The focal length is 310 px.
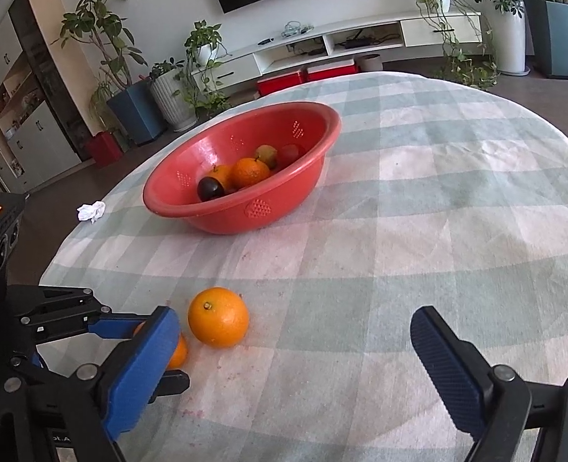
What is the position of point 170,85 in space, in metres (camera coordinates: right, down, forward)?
(-0.884, -1.112, 2.037)

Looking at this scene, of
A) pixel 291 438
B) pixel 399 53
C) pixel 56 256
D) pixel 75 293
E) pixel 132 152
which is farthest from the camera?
pixel 132 152

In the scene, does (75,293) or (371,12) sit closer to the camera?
(75,293)

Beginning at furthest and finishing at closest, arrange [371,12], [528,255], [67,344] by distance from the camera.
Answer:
[371,12] → [67,344] → [528,255]

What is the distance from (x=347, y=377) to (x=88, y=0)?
304.0 cm

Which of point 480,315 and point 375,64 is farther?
point 375,64

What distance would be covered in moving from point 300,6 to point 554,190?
2225 millimetres

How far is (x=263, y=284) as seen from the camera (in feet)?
0.713

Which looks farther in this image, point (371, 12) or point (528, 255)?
point (371, 12)

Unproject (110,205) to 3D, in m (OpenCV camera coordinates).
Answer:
(-0.272, -0.038, 0.424)

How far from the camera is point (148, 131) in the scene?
2.364 meters

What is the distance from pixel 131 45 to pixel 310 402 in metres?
2.900

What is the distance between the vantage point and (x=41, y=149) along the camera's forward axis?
2945 millimetres

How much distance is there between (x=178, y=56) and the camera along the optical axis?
83.96 inches

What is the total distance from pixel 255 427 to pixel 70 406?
11.5 cm

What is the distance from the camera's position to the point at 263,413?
14.6 cm

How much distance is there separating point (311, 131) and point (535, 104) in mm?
1587

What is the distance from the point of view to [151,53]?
6.972 ft

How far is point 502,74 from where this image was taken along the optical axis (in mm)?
1398

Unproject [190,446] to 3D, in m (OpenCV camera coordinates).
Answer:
(-0.055, 0.125, 0.138)

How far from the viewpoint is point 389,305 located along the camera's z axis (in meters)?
0.171

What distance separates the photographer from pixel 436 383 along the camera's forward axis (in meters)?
0.084

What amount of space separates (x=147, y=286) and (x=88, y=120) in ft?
10.345
